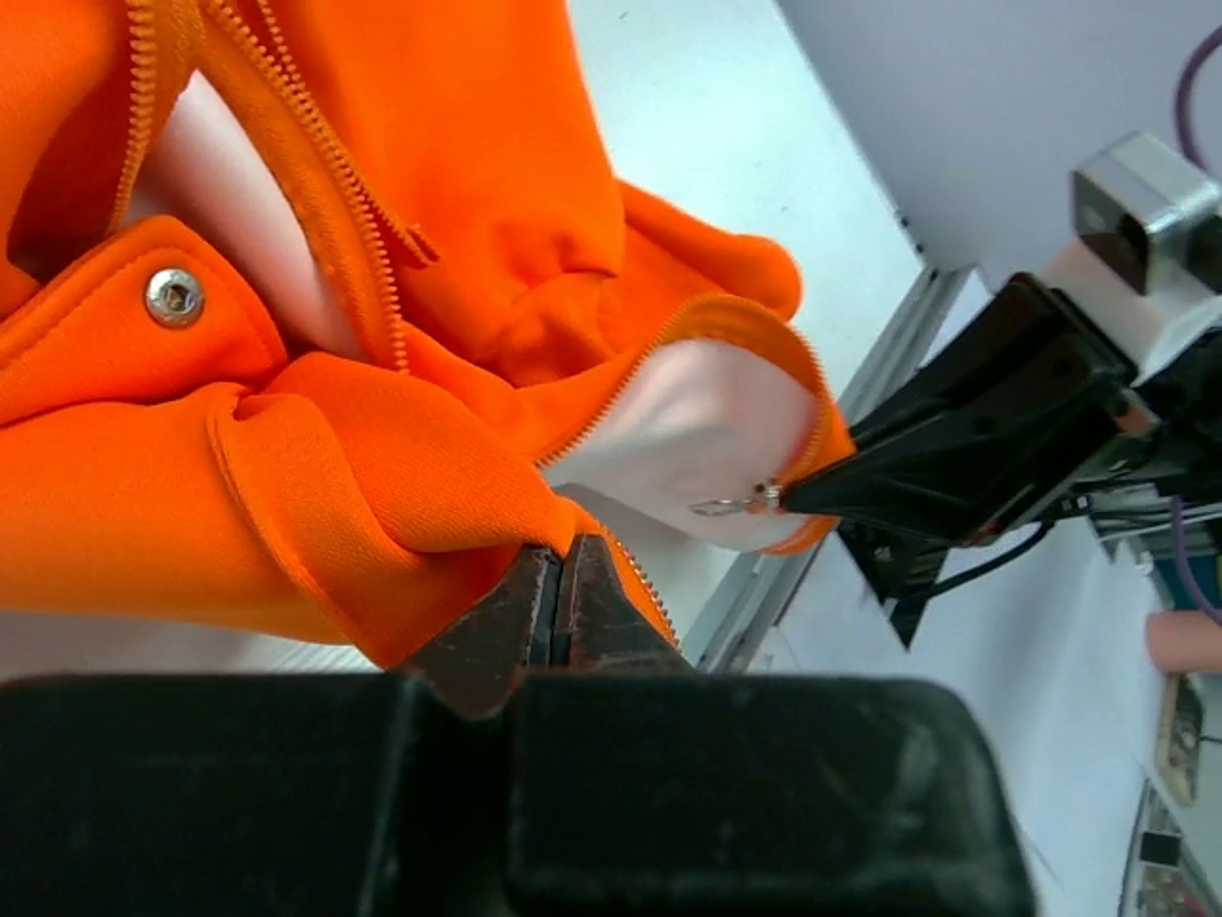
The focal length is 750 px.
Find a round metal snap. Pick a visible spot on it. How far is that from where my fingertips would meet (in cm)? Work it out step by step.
Where the fingertips would meet: pixel (569, 550), depth ≈ 14.9 cm
Round metal snap: pixel (172, 295), depth ≈ 18.0 cm
Ahead = object depth - fingertip depth = 18.0 - 14.9 = 3.1 cm
Right of the fingertips ≈ -9.7 cm
Down from the fingertips ≈ -5.8 cm
Straight-line distance = √(ahead² + right² + down²) = √(3.1² + (-9.7)² + (-5.8)²) = 11.7 cm
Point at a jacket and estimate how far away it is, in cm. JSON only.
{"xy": [340, 297], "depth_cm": 21.1}
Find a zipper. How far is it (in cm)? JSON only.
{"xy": [409, 243], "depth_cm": 27.3}
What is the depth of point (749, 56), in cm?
57.9
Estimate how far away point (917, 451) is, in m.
0.292
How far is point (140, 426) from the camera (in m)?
0.159
